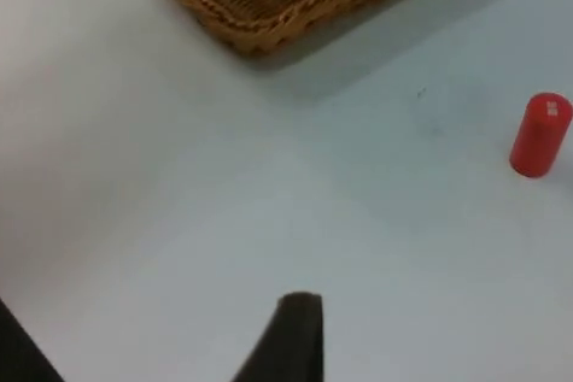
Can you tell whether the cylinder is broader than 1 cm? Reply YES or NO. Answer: YES
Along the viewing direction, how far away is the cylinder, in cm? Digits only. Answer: 47.2
